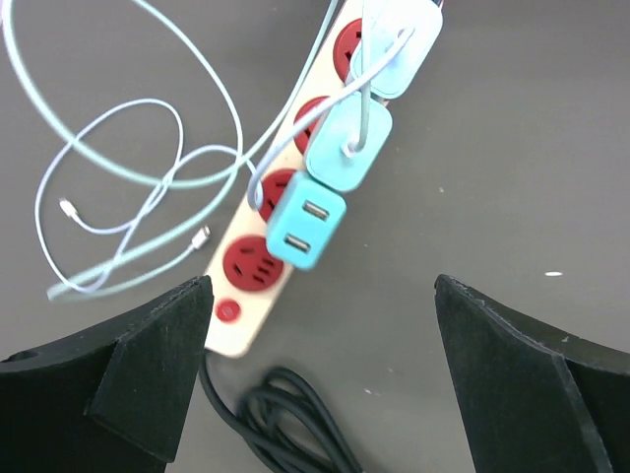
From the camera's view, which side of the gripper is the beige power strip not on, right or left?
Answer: Right.
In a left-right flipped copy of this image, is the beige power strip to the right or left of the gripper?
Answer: Right.
